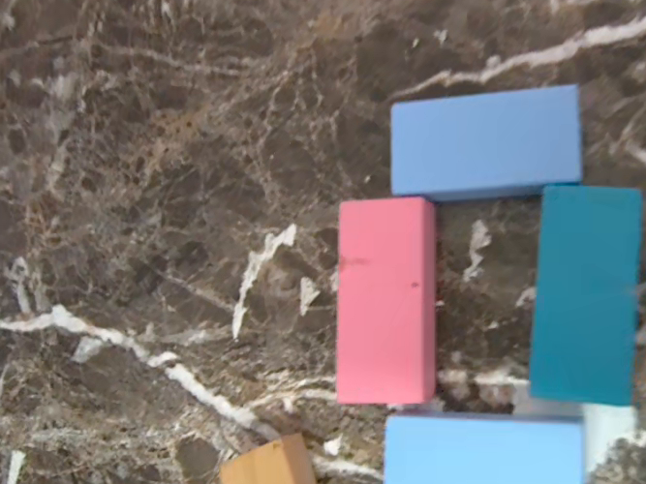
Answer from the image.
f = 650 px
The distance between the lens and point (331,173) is 0.237 meters.
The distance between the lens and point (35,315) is 0.284 meters.
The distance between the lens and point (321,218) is 0.236 meters.
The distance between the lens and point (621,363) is 0.171 meters.
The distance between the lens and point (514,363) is 0.199 meters.
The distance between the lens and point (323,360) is 0.229 meters.
